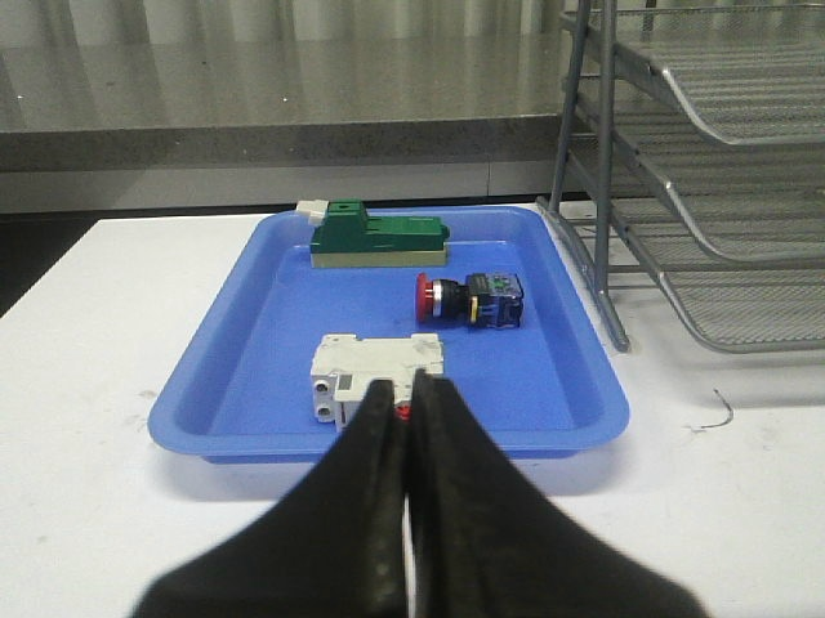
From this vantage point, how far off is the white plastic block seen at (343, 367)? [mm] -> 367 mm
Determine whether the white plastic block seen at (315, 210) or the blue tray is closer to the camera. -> the blue tray
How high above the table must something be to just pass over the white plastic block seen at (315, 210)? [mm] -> 53 mm
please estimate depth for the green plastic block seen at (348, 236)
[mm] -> 547 mm
